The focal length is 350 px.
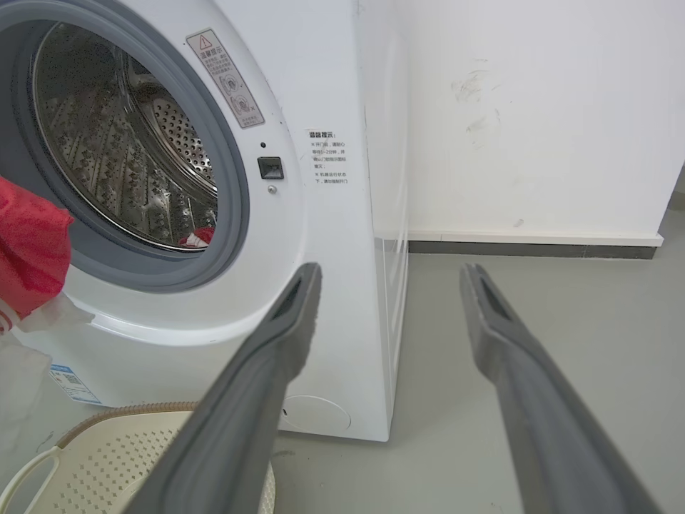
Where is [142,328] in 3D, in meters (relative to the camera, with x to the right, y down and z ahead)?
(-0.288, 0.102, 0.541)

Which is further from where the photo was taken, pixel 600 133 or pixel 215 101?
pixel 600 133

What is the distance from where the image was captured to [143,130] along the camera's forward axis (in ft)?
2.226

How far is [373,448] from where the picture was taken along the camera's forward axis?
585 millimetres

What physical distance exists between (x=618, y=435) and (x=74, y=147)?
0.953 m

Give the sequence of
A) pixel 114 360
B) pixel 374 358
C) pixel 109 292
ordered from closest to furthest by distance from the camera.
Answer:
pixel 374 358 → pixel 109 292 → pixel 114 360

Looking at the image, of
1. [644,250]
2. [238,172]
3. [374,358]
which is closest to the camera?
[238,172]

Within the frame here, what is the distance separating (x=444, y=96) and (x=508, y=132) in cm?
17.8

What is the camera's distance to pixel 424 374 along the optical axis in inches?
27.19

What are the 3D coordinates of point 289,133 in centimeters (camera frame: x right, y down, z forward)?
(-4.8, -11.3, 32.7)

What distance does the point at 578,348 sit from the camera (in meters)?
0.676

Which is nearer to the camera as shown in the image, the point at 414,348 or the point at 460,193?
the point at 414,348

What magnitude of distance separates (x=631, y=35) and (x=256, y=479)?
3.210 feet

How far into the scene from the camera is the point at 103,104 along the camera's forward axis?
24.48 inches

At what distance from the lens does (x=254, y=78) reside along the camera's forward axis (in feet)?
1.005

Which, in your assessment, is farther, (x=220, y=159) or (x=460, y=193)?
(x=460, y=193)

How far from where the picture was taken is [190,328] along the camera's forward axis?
0.521 meters

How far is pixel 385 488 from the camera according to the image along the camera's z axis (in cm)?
53.2

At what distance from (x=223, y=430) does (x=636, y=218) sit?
1105mm

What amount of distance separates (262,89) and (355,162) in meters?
0.101

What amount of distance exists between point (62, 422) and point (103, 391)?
0.145 metres

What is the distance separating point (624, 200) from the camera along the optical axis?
810 millimetres

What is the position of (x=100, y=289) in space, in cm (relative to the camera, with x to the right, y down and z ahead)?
(-33.4, 4.5, 52.3)
